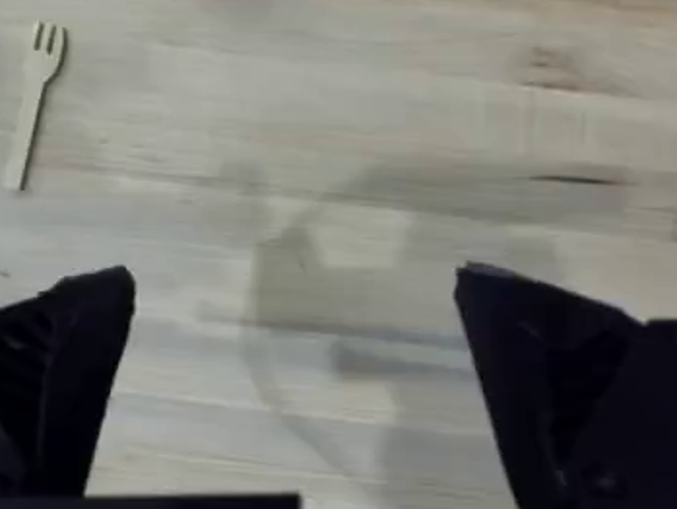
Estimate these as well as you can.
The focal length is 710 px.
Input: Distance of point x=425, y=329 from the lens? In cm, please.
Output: About 48.6 cm
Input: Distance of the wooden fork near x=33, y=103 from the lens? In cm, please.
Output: About 46.1 cm
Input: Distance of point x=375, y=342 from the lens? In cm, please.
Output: About 48.5 cm
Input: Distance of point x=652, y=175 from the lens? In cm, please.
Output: About 48.6 cm
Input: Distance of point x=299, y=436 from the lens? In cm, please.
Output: About 48.8 cm
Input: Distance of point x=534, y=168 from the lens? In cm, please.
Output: About 48.2 cm
